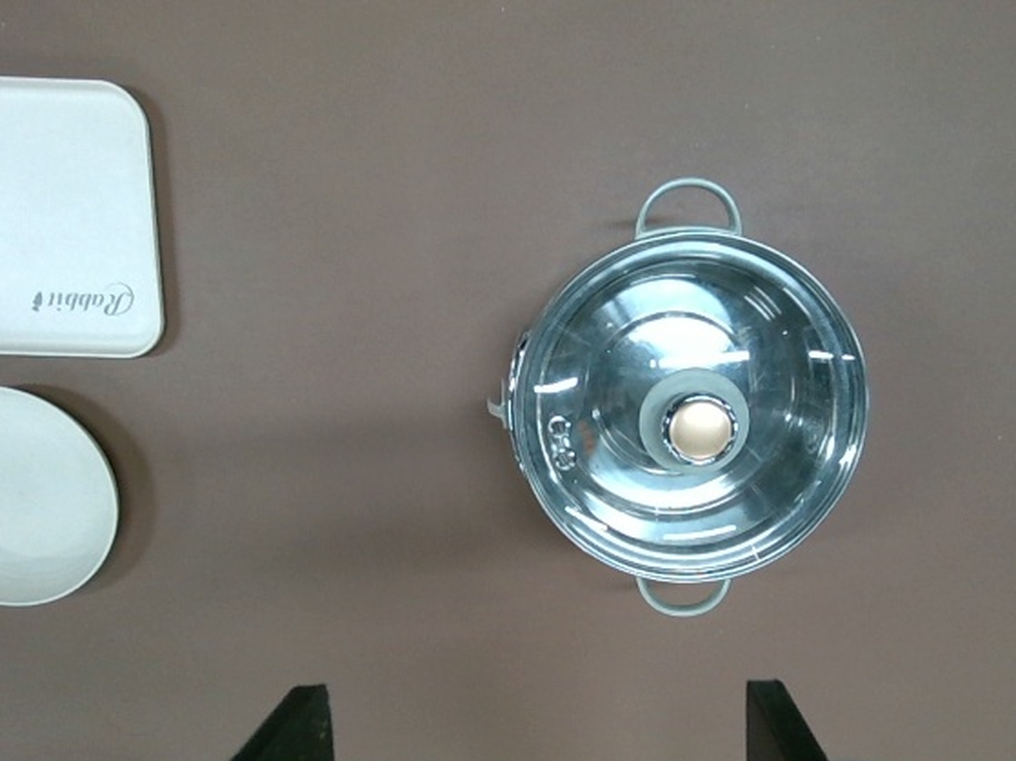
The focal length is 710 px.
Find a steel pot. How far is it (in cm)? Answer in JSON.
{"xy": [684, 404], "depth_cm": 42.9}
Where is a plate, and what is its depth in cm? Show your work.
Pixel: (59, 489)
Edge pixels: (59, 409), (59, 598)
Apparent span = 598 − 409 = 189 px
Physical span ≈ 17.0 cm
Distance from the camera = focal length × physical span / apparent span = 710 × 17.0 / 189 = 63.9 cm
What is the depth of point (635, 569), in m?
0.502
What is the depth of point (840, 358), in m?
0.480
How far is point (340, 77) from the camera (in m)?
0.561
